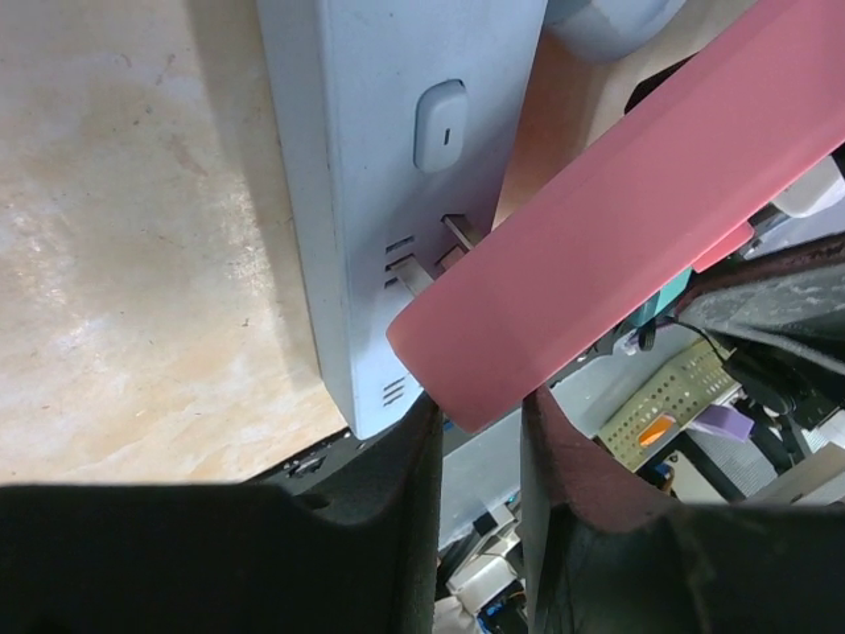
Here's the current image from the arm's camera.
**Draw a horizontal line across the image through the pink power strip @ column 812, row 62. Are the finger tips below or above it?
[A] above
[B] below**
B

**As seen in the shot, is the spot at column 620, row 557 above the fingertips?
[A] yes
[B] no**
B

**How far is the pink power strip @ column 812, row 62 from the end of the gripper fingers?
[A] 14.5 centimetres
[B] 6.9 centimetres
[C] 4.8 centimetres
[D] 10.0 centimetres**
D

